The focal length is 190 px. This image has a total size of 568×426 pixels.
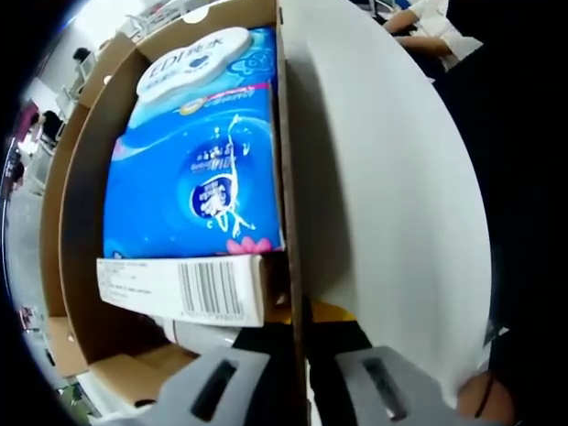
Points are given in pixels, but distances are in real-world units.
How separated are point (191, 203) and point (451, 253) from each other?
0.188 m

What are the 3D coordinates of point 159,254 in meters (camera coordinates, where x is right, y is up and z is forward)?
(-0.061, -0.019, 0.079)

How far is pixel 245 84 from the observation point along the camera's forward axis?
0.099 m

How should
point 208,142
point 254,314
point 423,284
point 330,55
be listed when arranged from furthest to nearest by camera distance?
point 330,55 → point 423,284 → point 208,142 → point 254,314

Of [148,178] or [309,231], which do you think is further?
[309,231]

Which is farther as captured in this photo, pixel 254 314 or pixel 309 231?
pixel 309 231

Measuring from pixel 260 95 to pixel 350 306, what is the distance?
0.475 ft

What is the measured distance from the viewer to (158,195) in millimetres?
83

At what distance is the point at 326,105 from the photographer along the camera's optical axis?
152 millimetres

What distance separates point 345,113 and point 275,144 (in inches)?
4.08

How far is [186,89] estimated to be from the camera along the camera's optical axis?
101 millimetres

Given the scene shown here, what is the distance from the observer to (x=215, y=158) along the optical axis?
0.083m

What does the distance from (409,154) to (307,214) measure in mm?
104

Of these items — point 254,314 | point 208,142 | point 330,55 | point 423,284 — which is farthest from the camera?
point 330,55

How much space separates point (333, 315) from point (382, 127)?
0.498 feet

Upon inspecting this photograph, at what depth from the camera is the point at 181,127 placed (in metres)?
0.090

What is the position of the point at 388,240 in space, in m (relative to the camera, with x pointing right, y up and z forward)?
(0.076, -0.020, 0.125)

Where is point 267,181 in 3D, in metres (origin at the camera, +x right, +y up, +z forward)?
(-0.007, 0.013, 0.080)

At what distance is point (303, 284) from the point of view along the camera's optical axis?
12.7cm

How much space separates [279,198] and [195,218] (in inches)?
1.51

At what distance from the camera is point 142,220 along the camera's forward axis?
8.3cm

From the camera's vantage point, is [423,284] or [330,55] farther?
[330,55]

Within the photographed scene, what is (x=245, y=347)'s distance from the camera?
0.060 meters
